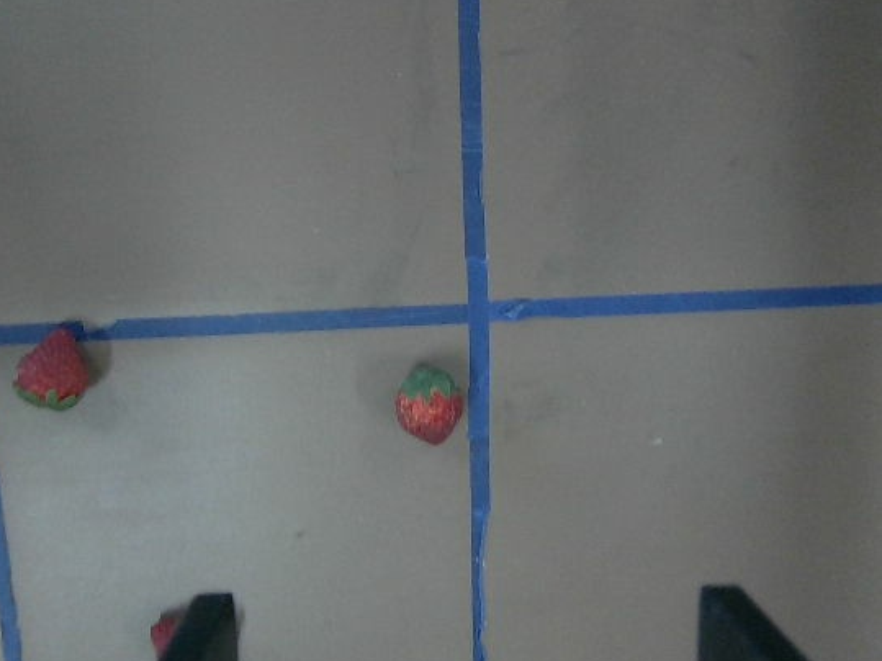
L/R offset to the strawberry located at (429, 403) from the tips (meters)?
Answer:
0.003 m left
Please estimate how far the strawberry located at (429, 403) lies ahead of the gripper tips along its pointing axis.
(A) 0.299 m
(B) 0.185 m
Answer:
B
